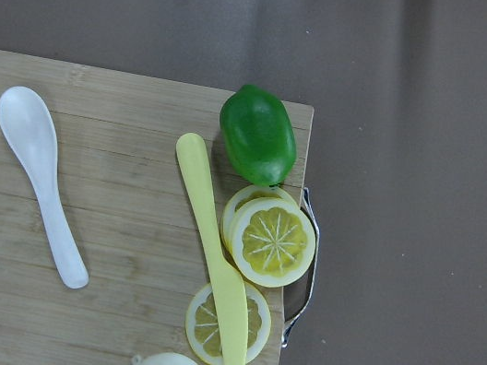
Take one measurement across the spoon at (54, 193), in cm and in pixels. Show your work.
Physical span ≈ 14.9 cm
Edge pixels: (12, 88), (88, 278)
Span in the image = √((88 − 12)² + (278 − 88)²) = 205 px
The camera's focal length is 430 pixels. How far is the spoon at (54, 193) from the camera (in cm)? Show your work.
Depth = focal length × physical span ÷ span in the image = 430 × 14.9 ÷ 205 = 31.3 cm
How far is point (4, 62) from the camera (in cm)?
33.8
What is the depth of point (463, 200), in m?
0.333
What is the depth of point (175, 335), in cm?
29.7
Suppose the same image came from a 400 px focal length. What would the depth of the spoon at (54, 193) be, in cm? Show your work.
Depth = focal length × physical span ÷ span in the image = 400 × 14.9 ÷ 205 = 29.1 cm
